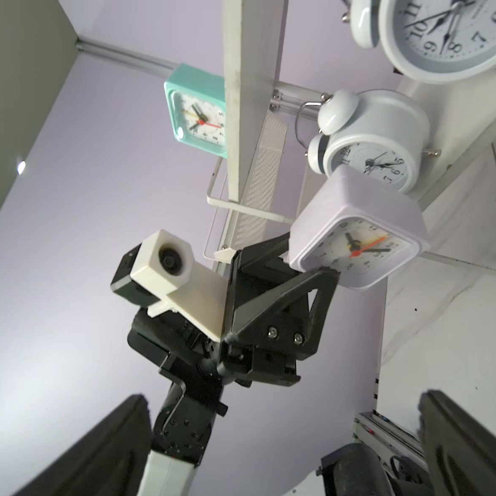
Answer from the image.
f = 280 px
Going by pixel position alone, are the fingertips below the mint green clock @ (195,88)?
yes
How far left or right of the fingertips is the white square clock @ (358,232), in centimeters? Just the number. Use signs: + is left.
-4.0
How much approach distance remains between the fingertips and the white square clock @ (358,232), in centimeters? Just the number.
7.8
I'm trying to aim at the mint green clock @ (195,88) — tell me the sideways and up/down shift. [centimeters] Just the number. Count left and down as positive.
+7.4, -9.2
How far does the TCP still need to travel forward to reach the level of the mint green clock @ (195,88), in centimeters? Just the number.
20.2
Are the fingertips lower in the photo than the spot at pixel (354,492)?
no
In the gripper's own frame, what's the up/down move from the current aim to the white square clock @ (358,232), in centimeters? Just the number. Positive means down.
-2.6
